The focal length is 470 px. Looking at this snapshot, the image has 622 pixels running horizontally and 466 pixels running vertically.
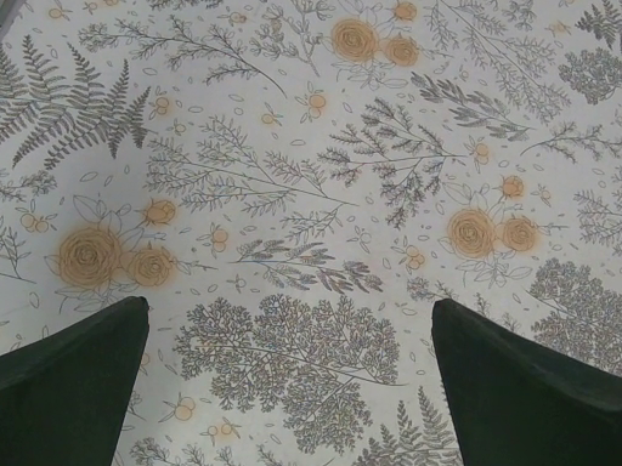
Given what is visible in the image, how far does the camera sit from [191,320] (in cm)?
31.6

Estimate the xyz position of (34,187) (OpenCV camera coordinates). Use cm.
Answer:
(-18.9, -3.1, 31.8)

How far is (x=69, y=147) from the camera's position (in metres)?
0.329

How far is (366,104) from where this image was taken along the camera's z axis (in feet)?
1.238

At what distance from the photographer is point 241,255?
332 mm

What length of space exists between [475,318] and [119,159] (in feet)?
0.939

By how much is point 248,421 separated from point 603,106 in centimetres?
39.5

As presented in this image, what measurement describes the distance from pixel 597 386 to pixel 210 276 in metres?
0.273

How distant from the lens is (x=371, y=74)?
0.385m

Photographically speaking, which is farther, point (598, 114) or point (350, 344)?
point (598, 114)

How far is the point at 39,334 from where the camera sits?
0.975 ft

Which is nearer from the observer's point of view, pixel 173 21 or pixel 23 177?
pixel 23 177

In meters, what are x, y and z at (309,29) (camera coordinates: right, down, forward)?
(-0.002, -0.164, 0.385)

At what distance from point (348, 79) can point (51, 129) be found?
0.224m

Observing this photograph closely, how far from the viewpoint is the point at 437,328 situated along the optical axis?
145mm

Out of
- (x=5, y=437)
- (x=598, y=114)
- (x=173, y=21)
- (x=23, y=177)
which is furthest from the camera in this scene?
(x=598, y=114)

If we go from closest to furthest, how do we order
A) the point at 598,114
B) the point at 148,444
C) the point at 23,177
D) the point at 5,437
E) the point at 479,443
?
the point at 5,437 < the point at 479,443 < the point at 148,444 < the point at 23,177 < the point at 598,114

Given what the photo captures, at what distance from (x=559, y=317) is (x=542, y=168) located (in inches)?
4.79

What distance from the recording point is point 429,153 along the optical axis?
37.7 centimetres

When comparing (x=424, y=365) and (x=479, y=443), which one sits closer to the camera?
(x=479, y=443)

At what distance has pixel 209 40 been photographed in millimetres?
367

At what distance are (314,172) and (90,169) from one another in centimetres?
15.9

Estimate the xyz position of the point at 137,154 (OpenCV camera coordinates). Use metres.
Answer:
(-0.124, -0.056, 0.336)
